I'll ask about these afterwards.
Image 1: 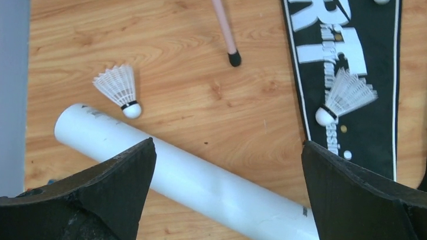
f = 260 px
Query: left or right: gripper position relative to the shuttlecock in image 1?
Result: Right
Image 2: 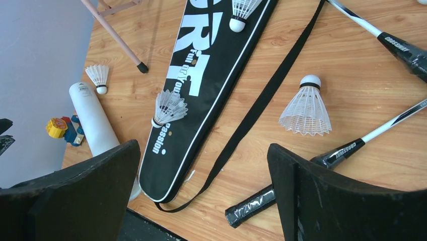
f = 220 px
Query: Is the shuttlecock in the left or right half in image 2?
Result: Right
